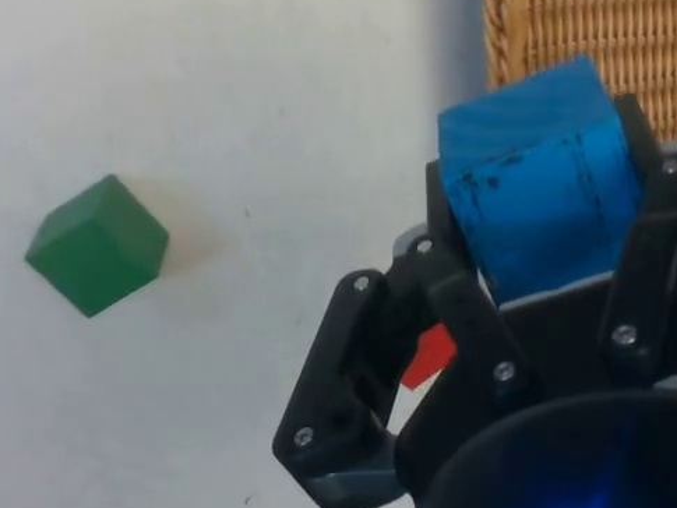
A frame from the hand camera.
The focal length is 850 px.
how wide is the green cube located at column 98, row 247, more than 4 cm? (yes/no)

Yes.

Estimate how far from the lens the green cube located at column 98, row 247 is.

Roughly 46.2 cm.

